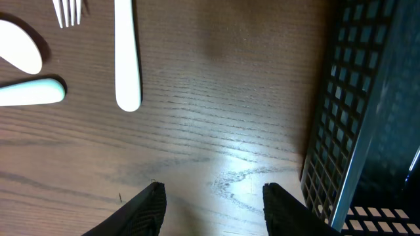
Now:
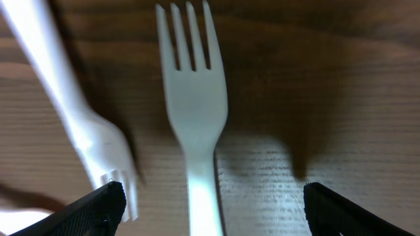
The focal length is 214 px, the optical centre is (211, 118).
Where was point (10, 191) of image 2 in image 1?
out of view
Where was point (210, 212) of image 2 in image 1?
[128, 34]
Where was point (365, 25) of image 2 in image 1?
out of view
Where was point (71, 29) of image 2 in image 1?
out of view
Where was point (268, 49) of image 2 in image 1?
out of view
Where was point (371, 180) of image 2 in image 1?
[226, 22]
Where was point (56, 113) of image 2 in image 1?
out of view
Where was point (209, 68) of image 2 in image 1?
out of view
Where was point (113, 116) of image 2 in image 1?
out of view
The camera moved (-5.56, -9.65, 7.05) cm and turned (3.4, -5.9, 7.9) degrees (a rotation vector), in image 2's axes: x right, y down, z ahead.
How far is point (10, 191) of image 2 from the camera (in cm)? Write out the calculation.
Same point in image 1: out of view, so can't triangulate
Estimated depth ≈ 12.6 cm
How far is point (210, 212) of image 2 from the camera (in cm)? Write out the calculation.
Same point in image 1: (128, 34)
Lens distortion: small
With the camera's turn undone = (128, 34) rotated by (-3.4, 5.9, -7.9) degrees = (145, 61)
Parallax in y = 61 - 212 = -151 px
Pixels from centre = 61 - 118 = -57 px
Depth = (focal length * move down - pixels from centre * move ahead) / parallax = (214 * (-9.65) - (-57) * 7.05) / (-151) = (-2065.1 - (-401.85)) / (-151) = -1663.25 / (-151) = 11.0 cm
